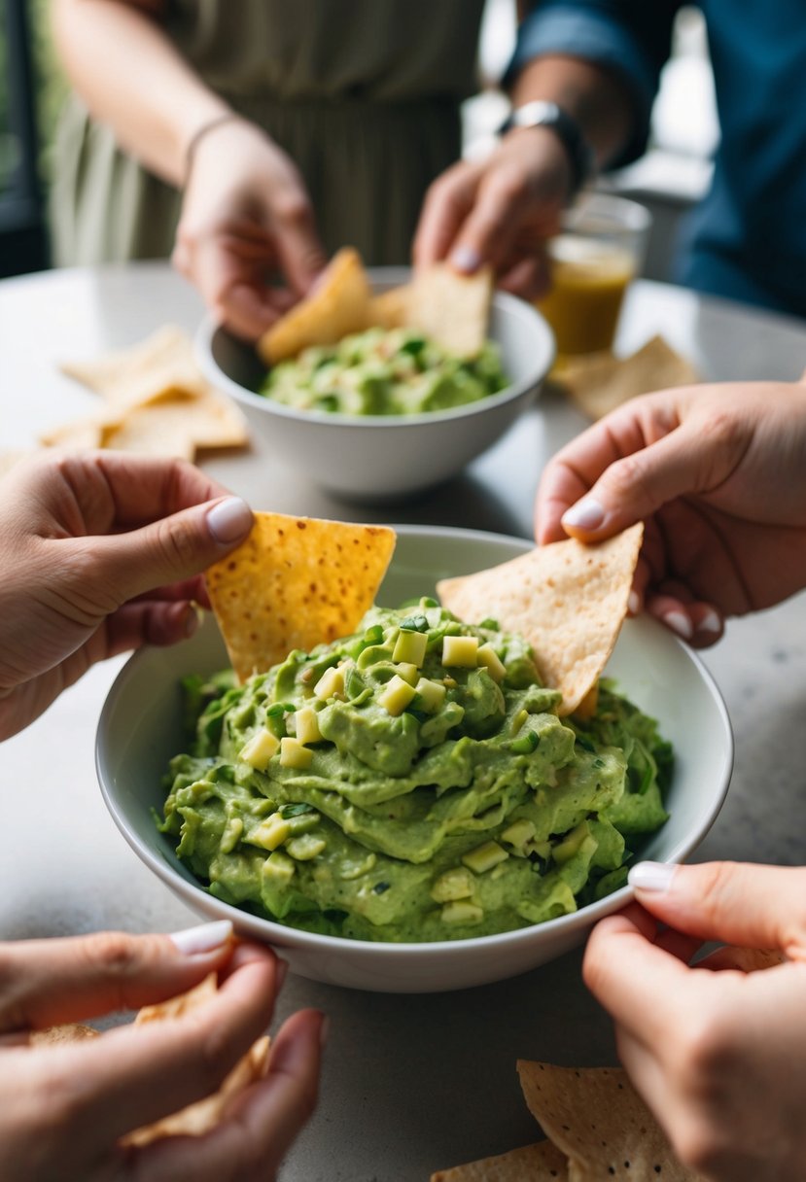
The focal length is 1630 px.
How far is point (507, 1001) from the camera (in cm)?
50.1
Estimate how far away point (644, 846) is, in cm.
50.8
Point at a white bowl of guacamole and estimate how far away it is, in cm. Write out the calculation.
Position in the image: (400, 806)
Opposite edges: (107, 802), (725, 778)
Size in the image = √((725 - 107)² + (802 - 778)²) = 618 px
True size ≈ 18.0 cm
Depth = focal length × true size / size in the image = 1630 × 18.0 / 618 = 47.5 cm
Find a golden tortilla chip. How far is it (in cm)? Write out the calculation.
Position in the image: (557, 606)
Opposite edges: (443, 606), (625, 603)
Size in the image = √((625 - 443)² + (606 - 603)²) = 182 px
True size ≈ 6.0 cm
Depth = focal length × true size / size in the image = 1630 × 6.0 / 182 = 53.7 cm
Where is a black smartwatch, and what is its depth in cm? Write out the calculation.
Position in the image: (561, 132)
Opposite edges: (524, 104), (592, 171)
Size in the image = √((592 - 524)² + (171 - 104)²) = 95 px
True size ≈ 5.2 cm
Depth = focal length × true size / size in the image = 1630 × 5.2 / 95 = 89.2 cm
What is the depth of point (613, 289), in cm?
87.0
